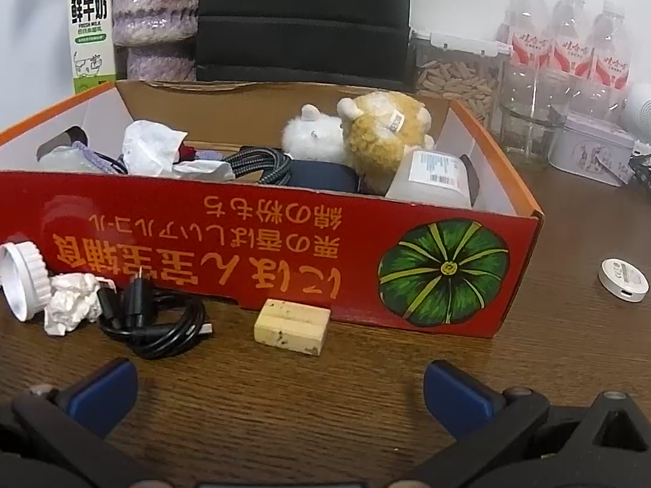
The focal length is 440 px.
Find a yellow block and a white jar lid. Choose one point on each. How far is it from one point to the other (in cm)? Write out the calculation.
Yellow block: pixel (292, 325), depth ≈ 20.1 cm
White jar lid: pixel (22, 281), depth ≈ 19.0 cm
Gap in the image plane ≈ 13.4 cm
Depth gap = 20.1 − 19.0 = 1.1 cm
Distance = √(gap in the image plane² + depth gap²) = √(13.4² + 1.1²) = 13.4 cm
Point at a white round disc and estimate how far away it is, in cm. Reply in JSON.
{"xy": [623, 279], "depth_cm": 23.9}
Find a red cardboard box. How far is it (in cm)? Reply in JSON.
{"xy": [221, 238], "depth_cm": 20.0}
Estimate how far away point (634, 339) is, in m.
0.203
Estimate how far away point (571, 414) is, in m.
0.075
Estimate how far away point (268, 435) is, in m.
0.164
